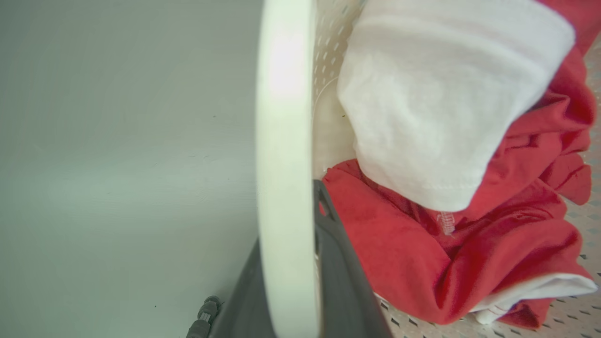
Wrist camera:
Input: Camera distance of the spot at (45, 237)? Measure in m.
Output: 0.305 m.
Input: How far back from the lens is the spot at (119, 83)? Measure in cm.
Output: Somewhere near 32.0 cm.
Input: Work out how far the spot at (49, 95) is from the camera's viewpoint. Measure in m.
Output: Close to 0.308 m.
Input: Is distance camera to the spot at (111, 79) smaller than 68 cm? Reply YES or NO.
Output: YES
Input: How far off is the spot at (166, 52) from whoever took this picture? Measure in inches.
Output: Its depth is about 12.8 in.
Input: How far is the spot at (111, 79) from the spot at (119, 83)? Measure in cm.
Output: Approximately 1.3 cm.
